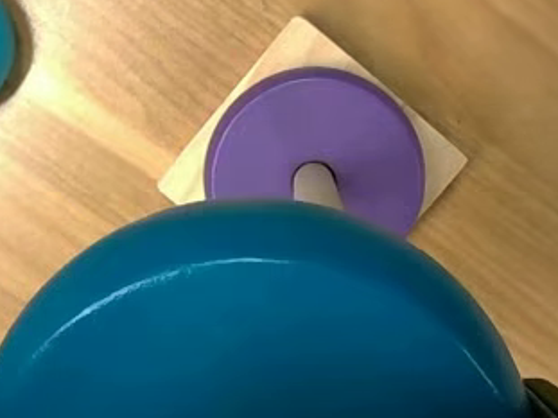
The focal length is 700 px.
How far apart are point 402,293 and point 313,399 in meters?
0.015

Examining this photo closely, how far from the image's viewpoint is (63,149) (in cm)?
27.7

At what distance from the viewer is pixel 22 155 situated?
27.7cm

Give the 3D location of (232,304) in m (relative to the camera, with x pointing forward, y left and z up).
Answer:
(0.075, 0.005, -0.010)

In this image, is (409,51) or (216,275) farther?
(409,51)

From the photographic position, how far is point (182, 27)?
266 millimetres

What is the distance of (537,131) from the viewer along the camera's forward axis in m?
0.278

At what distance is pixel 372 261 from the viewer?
0.077 metres

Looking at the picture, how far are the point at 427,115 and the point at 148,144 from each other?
11.1 centimetres

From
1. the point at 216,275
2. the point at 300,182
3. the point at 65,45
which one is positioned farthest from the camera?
the point at 65,45

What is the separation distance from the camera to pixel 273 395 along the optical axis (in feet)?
0.256

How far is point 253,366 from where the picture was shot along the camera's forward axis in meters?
0.077

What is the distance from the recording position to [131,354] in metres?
0.076

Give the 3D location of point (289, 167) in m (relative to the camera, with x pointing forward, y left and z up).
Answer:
(0.239, -0.004, 0.014)

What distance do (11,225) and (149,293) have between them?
0.231 meters

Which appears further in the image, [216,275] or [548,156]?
[548,156]

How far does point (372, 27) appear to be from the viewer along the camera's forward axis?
267 mm

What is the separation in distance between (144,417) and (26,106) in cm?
22.2

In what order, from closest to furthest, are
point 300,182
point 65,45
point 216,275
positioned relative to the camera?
point 216,275, point 300,182, point 65,45

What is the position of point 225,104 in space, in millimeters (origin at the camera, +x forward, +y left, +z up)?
(254, 20, 38)
